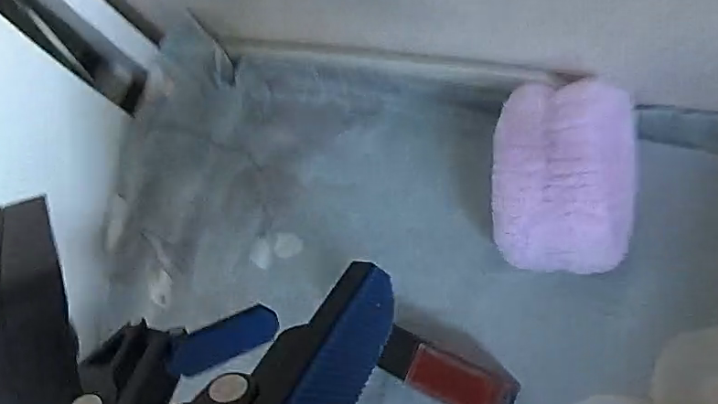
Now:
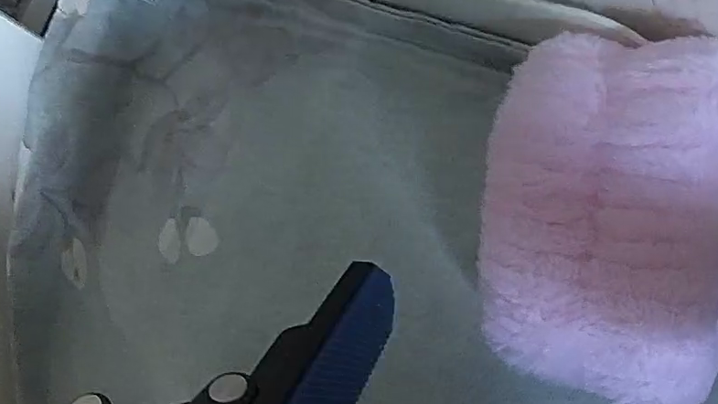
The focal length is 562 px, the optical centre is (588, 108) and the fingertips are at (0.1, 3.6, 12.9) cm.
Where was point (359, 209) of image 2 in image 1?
[404, 210]
